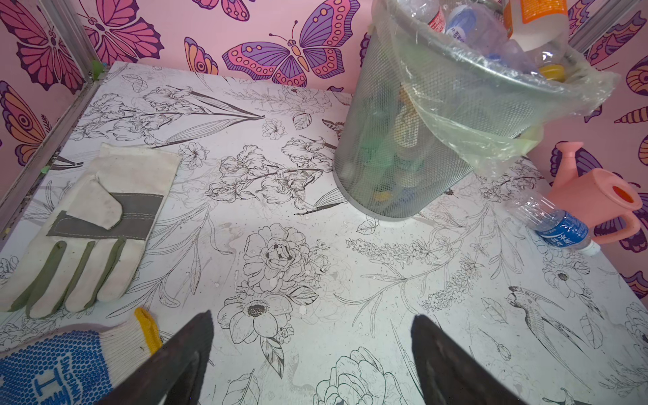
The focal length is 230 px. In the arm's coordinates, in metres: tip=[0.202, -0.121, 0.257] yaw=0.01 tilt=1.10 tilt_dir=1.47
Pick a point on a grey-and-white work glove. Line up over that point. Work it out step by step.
Grey-and-white work glove: pixel (79, 262)
Spot straight below the gripper: (270, 357)
Error right in the picture ≈ -0.258 m
Error up in the picture ≈ 0.095 m
Picture right, in the arm's axes = (cos(yaw), sin(yaw)) = (cos(0.01), sin(0.01)) = (1.000, 0.010)
Picture up, in the arm's axes = (-sin(yaw), cos(yaw)) = (-0.010, 1.000)
Move = error right * picture right + error up * picture up = -0.258 * (1.000, 0.010) + 0.095 * (-0.010, 1.000) = (-0.259, 0.092) m
New position = tip + move = (0.202, -0.121) + (-0.259, 0.092) = (-0.057, -0.029) m
Distance to move = sqrt((-0.259)^2 + 0.092^2) = 0.275 m
Lined up before moving (within 0.02 m)? 0.275 >= 0.02, so no
